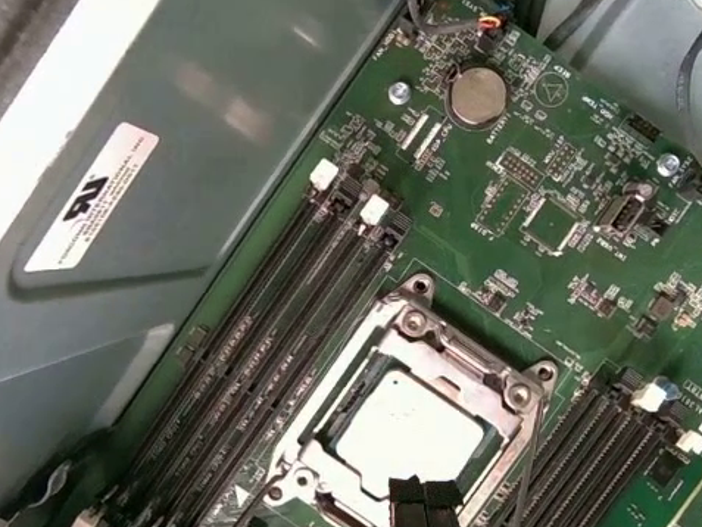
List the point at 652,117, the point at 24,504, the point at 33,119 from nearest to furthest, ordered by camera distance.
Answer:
the point at 33,119 → the point at 24,504 → the point at 652,117

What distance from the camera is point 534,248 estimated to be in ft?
0.683

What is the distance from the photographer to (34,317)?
113 mm

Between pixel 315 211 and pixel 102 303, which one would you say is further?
pixel 315 211

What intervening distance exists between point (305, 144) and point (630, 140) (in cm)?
11.8

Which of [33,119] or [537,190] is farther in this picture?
[537,190]

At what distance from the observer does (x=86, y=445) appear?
0.711 ft

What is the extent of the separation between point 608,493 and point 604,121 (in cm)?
13.6

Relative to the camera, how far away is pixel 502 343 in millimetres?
210

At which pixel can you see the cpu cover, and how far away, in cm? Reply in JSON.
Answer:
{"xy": [512, 390], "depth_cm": 20.3}

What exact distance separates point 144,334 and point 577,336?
0.508ft

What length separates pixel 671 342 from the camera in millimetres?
206

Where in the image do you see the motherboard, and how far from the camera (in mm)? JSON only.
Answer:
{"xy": [580, 211], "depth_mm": 207}

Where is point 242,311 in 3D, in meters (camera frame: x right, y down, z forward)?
(-0.039, 0.017, 0.211)

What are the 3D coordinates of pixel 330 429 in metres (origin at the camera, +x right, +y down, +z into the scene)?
(-0.007, 0.060, 0.212)

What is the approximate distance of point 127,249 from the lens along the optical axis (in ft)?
0.434

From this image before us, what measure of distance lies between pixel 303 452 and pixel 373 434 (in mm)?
25

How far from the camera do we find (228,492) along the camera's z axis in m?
0.217

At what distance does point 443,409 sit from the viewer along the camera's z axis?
0.667 ft
